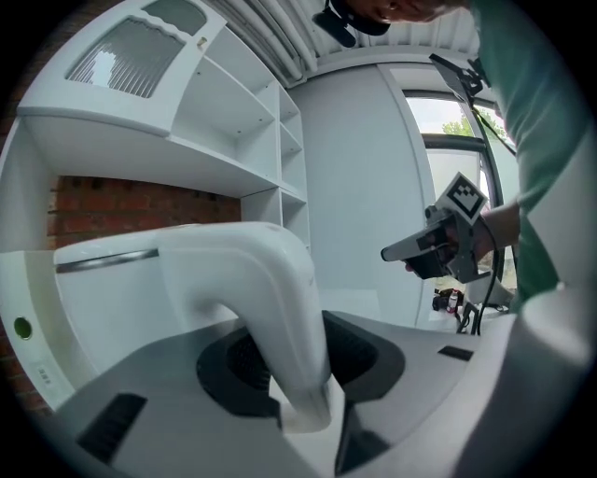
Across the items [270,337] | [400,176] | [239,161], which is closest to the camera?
[270,337]

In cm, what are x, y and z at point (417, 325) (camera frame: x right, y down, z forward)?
(91.1, 66.0, 78.7)

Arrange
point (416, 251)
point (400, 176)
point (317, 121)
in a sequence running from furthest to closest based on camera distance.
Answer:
point (317, 121)
point (400, 176)
point (416, 251)

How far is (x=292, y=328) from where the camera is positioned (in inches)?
2.61

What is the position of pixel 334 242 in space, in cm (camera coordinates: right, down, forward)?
(27.1, 2.3, 104.3)

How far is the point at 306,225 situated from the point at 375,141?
0.88 m

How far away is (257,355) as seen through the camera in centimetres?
7.5

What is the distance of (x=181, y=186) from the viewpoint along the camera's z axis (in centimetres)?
39.4

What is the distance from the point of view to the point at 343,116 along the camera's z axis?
3.165 feet

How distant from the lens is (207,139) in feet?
1.55

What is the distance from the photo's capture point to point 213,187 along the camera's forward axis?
0.47 m

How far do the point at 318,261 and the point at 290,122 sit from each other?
1.05 metres

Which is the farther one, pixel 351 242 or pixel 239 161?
pixel 351 242

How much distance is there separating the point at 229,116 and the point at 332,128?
0.92 metres

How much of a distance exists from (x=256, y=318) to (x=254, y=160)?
0.67 m

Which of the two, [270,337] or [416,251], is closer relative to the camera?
[270,337]

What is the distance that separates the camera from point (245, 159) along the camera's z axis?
1.954 ft

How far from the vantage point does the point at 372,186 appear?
0.92 meters

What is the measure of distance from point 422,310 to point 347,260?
2.321 feet

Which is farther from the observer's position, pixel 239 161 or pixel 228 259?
pixel 239 161

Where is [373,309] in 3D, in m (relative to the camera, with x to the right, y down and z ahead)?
(0.313, 0.294, 0.513)

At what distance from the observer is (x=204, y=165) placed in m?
0.31

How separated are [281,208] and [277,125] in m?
0.39
